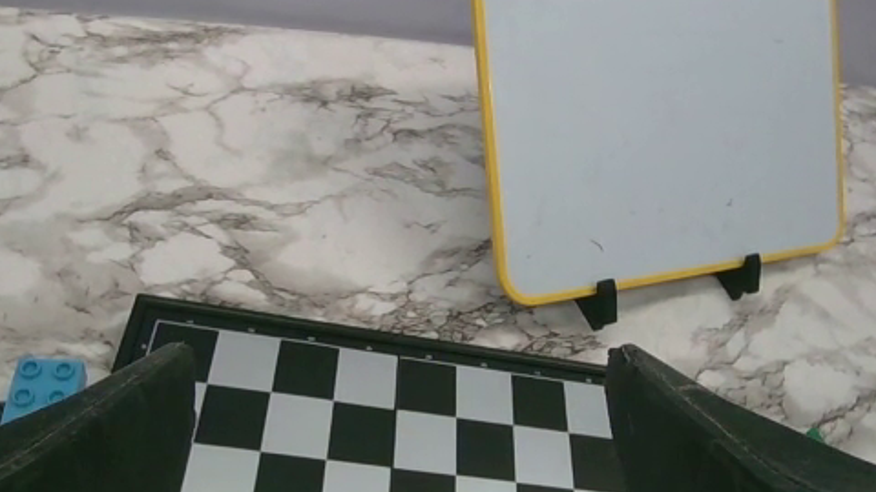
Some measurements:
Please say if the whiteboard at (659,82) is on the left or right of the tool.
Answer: right
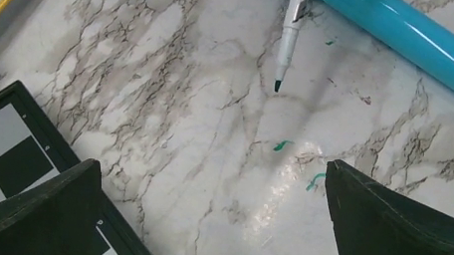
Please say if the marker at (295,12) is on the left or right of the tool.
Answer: right
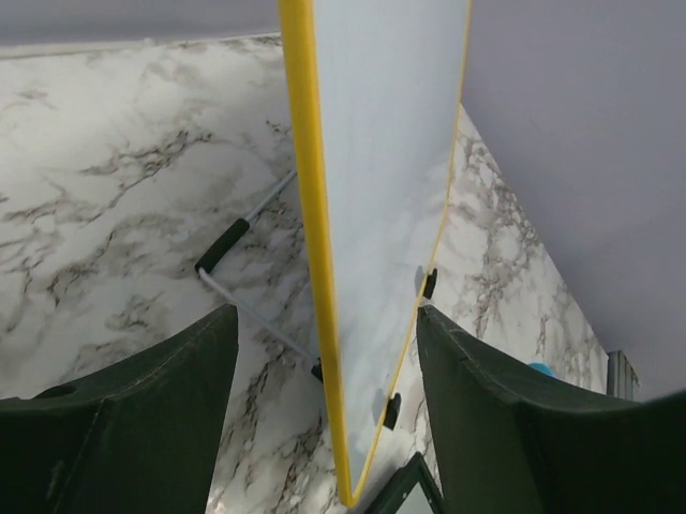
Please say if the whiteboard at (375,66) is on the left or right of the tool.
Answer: right
